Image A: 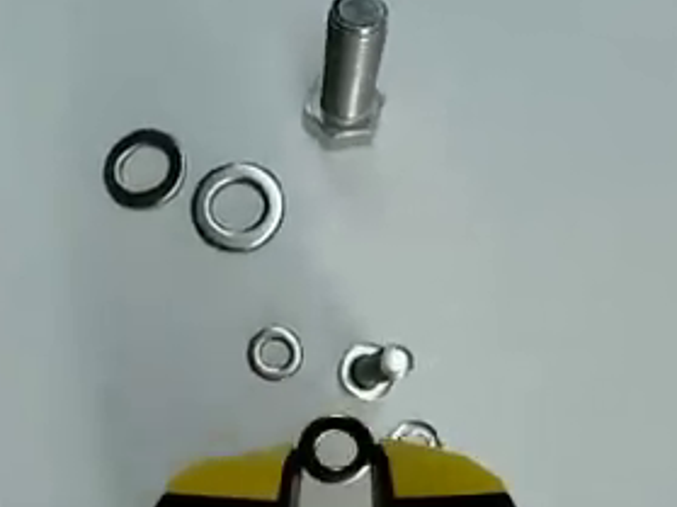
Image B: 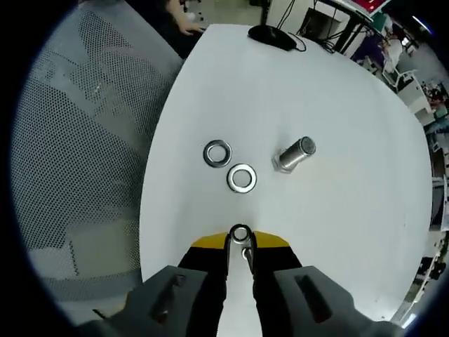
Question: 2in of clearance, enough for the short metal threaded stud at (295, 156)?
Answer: Yep

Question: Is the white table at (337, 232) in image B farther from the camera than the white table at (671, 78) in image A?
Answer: Nope

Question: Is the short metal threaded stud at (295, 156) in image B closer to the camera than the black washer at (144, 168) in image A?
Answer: Yep

